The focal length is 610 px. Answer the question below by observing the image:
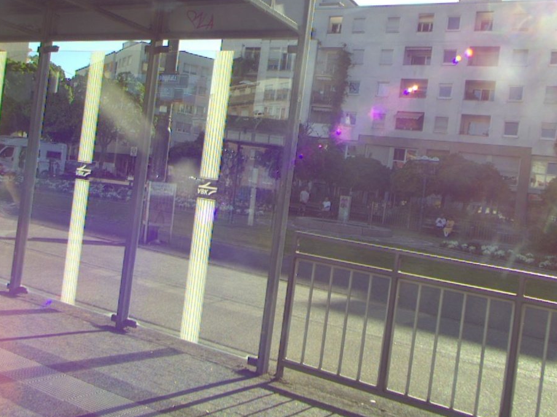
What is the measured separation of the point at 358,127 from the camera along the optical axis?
55.8m

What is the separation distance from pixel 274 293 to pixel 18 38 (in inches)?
186

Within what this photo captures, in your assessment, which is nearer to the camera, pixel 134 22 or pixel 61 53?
pixel 134 22

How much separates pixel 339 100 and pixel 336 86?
1.26 meters

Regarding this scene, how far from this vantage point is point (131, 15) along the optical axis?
4.86 metres

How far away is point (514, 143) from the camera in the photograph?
49368mm

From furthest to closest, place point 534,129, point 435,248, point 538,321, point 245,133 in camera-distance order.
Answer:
point 534,129 > point 245,133 > point 435,248 > point 538,321

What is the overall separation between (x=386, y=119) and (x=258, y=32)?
51.6m

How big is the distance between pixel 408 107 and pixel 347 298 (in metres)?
46.6

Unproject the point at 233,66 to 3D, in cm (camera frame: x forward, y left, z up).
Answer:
(440, 33, 100)

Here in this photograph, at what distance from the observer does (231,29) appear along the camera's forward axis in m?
4.40

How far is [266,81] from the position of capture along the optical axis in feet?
196

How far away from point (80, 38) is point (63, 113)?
44104mm

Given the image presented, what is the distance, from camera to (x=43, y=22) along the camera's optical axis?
524cm

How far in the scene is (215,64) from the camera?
4405 mm

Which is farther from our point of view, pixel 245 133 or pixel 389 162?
pixel 389 162

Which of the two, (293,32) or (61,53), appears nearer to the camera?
(293,32)

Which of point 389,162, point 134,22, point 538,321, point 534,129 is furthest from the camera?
point 389,162

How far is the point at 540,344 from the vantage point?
8.03 metres

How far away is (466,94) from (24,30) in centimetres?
5081

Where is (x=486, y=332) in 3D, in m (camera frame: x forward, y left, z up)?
(8.27, -2.78, -1.60)

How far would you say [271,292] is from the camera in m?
8.62

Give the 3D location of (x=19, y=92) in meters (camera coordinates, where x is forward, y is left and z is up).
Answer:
(43.48, 19.00, 8.22)
